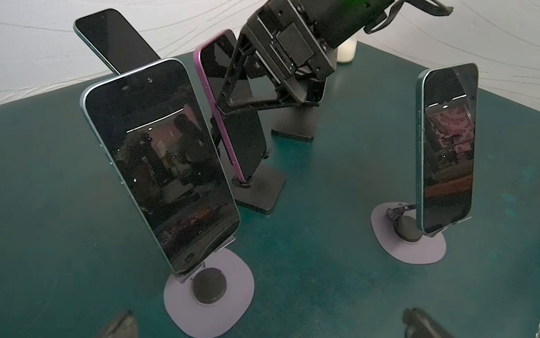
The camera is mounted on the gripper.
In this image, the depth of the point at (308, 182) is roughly 39.0 centimetres.
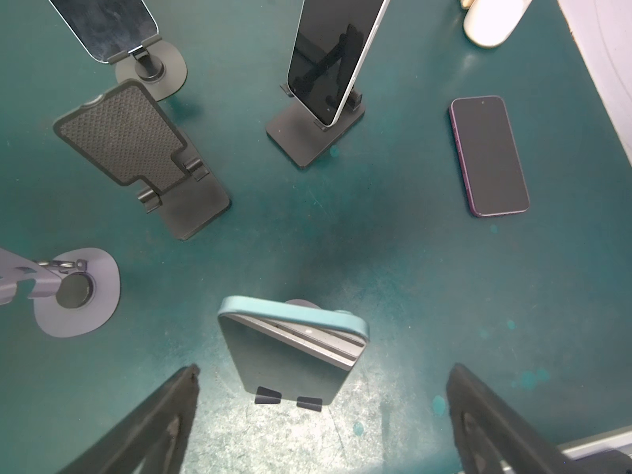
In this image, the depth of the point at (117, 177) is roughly 23.7 centimetres.
